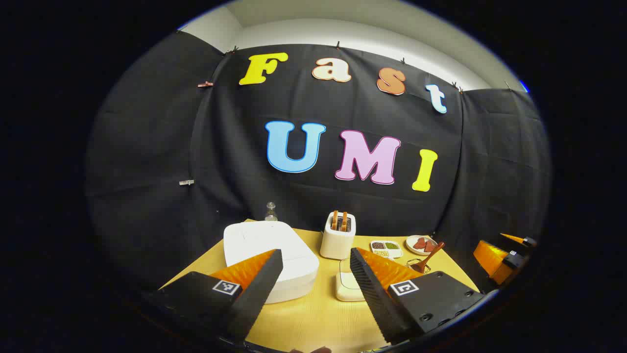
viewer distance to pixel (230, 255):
33 cm
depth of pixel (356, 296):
31 cm
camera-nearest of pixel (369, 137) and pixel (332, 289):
pixel (332, 289)
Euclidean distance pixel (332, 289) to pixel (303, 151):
72 cm
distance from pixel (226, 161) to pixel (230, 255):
67 cm
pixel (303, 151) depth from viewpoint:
81 cm
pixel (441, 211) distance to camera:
75 cm
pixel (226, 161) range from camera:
81 cm
